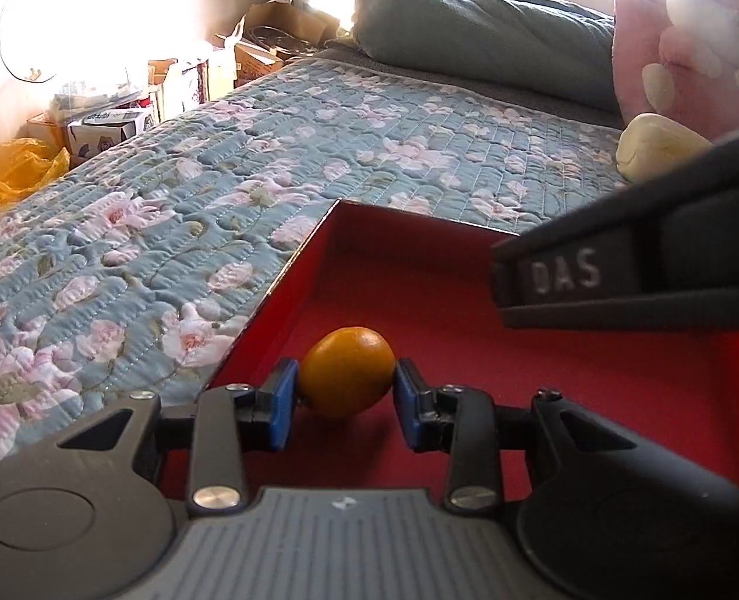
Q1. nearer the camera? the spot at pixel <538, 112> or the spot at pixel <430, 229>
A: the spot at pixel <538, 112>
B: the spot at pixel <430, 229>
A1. B: the spot at pixel <430, 229>

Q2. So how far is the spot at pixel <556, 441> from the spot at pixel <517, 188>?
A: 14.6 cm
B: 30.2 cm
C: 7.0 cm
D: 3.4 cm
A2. B: 30.2 cm

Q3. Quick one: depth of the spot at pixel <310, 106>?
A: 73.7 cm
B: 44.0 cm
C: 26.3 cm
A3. B: 44.0 cm

